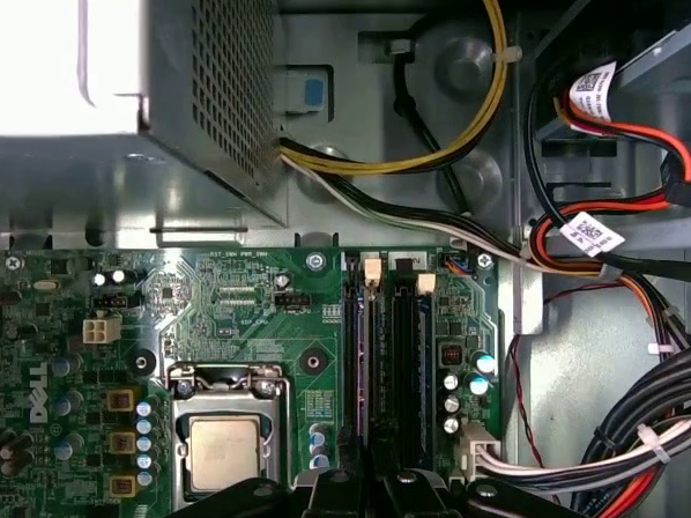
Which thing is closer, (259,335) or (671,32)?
(671,32)

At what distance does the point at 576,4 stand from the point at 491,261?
0.330ft

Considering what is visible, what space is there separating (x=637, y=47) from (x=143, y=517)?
252mm

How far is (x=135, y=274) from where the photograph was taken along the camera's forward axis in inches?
7.73

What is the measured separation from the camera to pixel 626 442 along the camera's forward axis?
0.149 m

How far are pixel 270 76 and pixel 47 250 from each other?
125 millimetres

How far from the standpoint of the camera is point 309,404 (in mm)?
196

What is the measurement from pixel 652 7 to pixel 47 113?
15.0 centimetres

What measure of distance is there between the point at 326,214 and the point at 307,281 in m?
0.032

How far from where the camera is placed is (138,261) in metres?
0.197

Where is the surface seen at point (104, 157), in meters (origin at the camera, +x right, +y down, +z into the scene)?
(-0.037, -0.016, 0.069)

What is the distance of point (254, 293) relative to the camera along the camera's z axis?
0.648 feet

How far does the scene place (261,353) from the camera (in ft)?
0.644

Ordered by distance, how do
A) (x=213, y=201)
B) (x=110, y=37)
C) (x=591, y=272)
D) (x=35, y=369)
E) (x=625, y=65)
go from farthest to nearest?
(x=35, y=369)
(x=591, y=272)
(x=625, y=65)
(x=213, y=201)
(x=110, y=37)

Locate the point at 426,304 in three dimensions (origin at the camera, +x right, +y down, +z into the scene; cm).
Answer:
(3.2, 1.8, 18.0)

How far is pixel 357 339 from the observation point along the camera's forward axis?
0.620 feet

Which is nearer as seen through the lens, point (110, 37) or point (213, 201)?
point (110, 37)

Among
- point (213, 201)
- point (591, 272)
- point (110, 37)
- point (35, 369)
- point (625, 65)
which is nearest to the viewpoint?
point (110, 37)

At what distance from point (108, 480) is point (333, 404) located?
0.104 m

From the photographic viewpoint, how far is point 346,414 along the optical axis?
0.189 m

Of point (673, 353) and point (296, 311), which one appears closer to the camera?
point (673, 353)

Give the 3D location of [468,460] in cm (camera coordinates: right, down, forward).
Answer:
(4.8, 7.8, 17.6)

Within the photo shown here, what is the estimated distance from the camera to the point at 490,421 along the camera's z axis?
192mm
